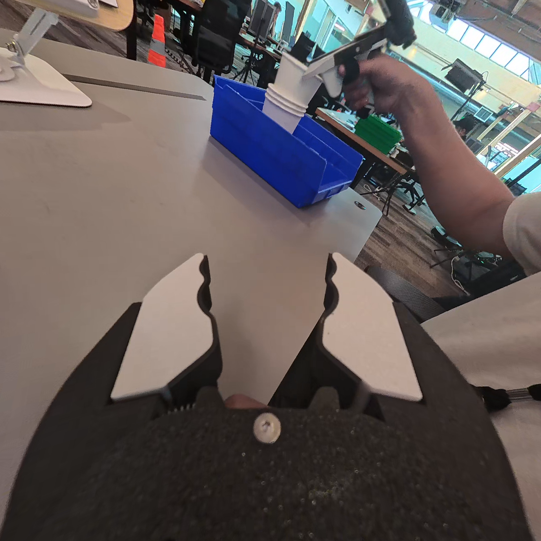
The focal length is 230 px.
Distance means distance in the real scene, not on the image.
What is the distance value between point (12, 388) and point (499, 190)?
2.077 ft

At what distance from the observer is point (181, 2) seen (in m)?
2.048

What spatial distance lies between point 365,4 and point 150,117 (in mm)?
7464

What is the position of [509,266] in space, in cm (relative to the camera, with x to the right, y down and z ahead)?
(224.5, -3.8, 212.8)

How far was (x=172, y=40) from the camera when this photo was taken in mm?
3553

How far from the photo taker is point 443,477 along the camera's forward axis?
0.139ft

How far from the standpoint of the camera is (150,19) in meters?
3.720

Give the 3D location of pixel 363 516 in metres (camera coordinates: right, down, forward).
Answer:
(0.016, 0.041, 0.038)

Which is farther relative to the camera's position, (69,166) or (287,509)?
(69,166)

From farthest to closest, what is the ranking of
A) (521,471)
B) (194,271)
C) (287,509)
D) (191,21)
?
(191,21)
(521,471)
(194,271)
(287,509)

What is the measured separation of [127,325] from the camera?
7.9 cm

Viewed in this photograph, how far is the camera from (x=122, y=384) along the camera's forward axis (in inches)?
2.41

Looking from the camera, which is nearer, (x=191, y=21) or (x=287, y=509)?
(x=287, y=509)

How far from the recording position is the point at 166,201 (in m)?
0.301

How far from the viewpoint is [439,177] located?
41.0 cm

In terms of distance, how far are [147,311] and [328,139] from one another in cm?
59.1

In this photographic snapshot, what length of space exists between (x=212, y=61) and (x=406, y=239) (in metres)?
2.963

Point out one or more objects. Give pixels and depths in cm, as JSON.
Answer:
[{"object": "orange cone", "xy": [158, 40], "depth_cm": 139.6}, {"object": "held cup", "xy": [292, 76], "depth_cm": 40.7}, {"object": "blue bin", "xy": [263, 152], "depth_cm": 43.1}, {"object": "grey table", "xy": [117, 190], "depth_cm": 27.7}]
